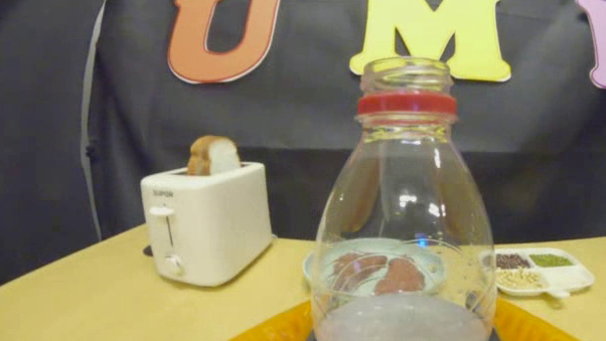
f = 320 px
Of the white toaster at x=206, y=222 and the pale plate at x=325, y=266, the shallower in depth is the pale plate.
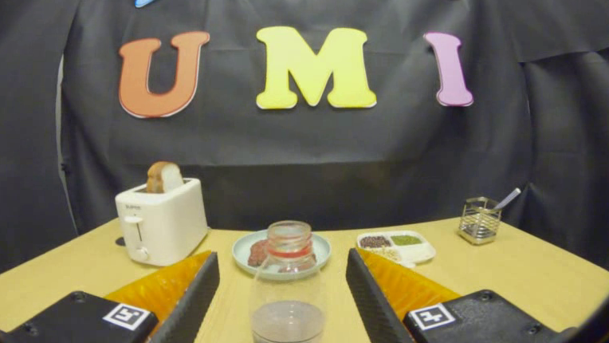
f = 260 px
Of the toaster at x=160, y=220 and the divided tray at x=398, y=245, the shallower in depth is the toaster.
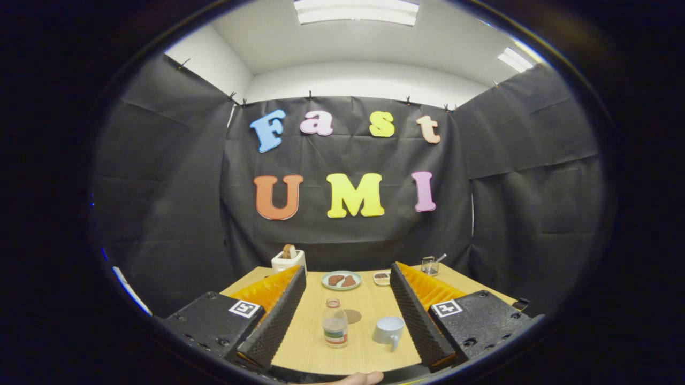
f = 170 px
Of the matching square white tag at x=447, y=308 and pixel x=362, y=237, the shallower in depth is the matching square white tag at x=447, y=308.
